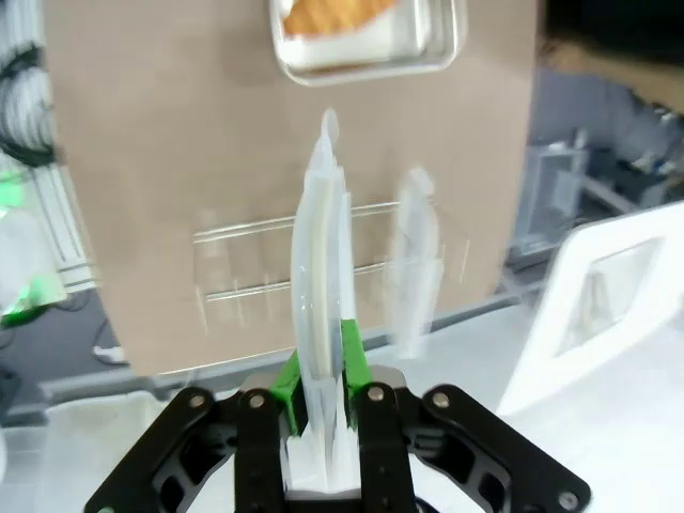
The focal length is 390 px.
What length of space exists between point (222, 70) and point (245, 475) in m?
0.38

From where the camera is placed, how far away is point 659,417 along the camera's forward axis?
1159 mm

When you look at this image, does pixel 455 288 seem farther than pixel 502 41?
Yes

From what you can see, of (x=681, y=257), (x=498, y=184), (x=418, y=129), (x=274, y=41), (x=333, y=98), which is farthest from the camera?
(x=681, y=257)

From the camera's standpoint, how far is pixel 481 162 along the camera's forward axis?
1.602ft

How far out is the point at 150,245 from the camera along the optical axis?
41.3cm

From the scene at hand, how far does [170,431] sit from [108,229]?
0.38 m

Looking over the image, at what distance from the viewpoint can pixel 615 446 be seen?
110.9cm

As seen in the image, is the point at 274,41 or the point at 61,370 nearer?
the point at 274,41

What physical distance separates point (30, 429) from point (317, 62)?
223.6 centimetres

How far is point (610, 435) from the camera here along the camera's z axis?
1.14 meters

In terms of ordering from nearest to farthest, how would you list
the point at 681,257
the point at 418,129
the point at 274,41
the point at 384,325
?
the point at 274,41
the point at 418,129
the point at 384,325
the point at 681,257

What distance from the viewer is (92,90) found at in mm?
313

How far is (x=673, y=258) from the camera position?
1001 mm

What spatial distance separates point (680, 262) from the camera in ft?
3.44

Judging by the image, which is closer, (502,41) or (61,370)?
(502,41)

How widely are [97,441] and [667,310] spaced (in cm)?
260.5

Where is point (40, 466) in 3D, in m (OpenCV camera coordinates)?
(-1.495, 0.994, 1.270)

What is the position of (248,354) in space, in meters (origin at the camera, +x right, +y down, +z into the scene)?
(-0.140, 0.131, 0.534)

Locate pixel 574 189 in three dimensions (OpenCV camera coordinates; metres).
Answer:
(1.221, -0.392, 1.808)

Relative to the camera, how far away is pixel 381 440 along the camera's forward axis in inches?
3.52

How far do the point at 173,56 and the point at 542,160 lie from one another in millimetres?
1753

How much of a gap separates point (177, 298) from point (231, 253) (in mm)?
94
